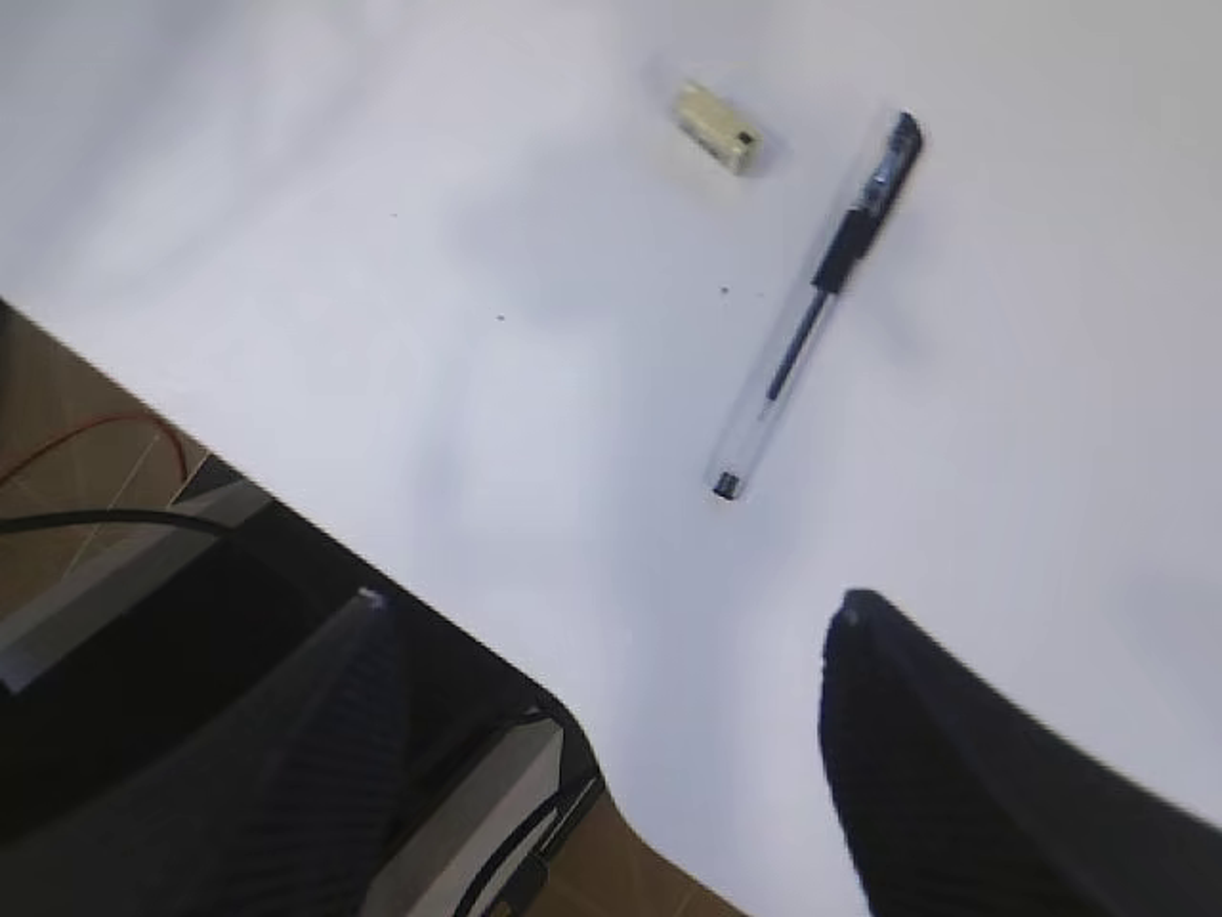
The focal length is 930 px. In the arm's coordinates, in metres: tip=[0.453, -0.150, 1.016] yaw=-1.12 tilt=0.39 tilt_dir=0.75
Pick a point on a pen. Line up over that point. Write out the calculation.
Pen: pixel (863, 220)
Going straight down, the gripper lands at: (667, 455)
Error right in the picture ~ 0.070 m
Error up in the picture ~ 0.083 m
Picture right, in the arm's axes = (cos(yaw), sin(yaw)) = (cos(-1.12), sin(-1.12)) = (0.436, -0.900)
Picture up, in the arm's axes = (-sin(yaw), cos(yaw)) = (0.900, 0.436)
Move = error right * picture right + error up * picture up = 0.070 * (0.436, -0.900) + 0.083 * (0.900, 0.436) = (0.105, -0.027) m
Goal = tip + move = (0.453, -0.150) + (0.105, -0.027) = (0.558, -0.177) m
Length of the move = sqrt(0.105**2 + (-0.027)**2) = 0.108 m
Lined up before moving (within 0.02 m)? 0.108 >= 0.02, so no
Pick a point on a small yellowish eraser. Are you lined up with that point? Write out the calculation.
Small yellowish eraser: pixel (707, 119)
Going straight down, the gripper lands at: (667, 455)
Error right in the picture ~ 0.015 m
Error up in the picture ~ 0.117 m
Picture right, in the arm's axes = (cos(yaw), sin(yaw)) = (cos(-1.12), sin(-1.12)) = (0.436, -0.900)
Picture up, in the arm's axes = (-sin(yaw), cos(yaw)) = (0.900, 0.436)
Move = error right * picture right + error up * picture up = 0.015 * (0.436, -0.900) + 0.117 * (0.900, 0.436) = (0.112, 0.038) m
Goal = tip + move = (0.453, -0.150) + (0.112, 0.038) = (0.565, -0.112) m
Length of the move = sqrt(0.112**2 + 0.038**2) = 0.118 m
Lined up (within 0.02 m)? 0.118 >= 0.02, so no
